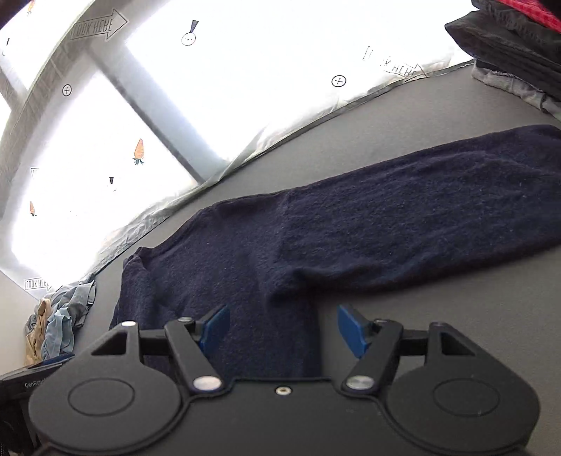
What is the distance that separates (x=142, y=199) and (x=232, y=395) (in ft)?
2.165

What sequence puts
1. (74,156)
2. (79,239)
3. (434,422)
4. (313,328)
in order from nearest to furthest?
(434,422) < (313,328) < (74,156) < (79,239)

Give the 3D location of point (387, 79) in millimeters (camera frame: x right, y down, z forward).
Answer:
(202, -330, 424)

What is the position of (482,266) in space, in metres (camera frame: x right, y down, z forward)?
(0.153, 0.018, 0.163)

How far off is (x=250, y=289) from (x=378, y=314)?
13.4 cm

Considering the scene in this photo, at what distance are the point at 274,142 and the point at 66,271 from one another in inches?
34.25

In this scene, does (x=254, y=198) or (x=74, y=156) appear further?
(x=74, y=156)

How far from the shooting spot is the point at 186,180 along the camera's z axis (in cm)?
55.5

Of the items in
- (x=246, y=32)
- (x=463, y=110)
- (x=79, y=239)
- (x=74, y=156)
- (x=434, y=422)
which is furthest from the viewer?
(x=79, y=239)

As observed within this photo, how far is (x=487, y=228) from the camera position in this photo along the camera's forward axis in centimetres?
16.9

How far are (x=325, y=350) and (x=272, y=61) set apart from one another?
0.469 m

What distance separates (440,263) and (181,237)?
1.329ft

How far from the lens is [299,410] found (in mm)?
48

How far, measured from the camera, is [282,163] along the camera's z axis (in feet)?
1.459

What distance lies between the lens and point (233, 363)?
217mm

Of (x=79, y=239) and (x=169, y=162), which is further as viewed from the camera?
(x=79, y=239)

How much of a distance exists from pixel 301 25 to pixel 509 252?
47.0cm

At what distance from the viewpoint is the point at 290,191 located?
0.341 metres

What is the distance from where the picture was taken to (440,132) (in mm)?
284

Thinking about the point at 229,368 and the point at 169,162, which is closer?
the point at 229,368

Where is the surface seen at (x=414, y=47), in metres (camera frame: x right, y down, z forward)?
(0.261, -0.401, 0.375)

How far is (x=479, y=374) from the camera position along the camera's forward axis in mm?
49

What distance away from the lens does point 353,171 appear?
1.015 feet
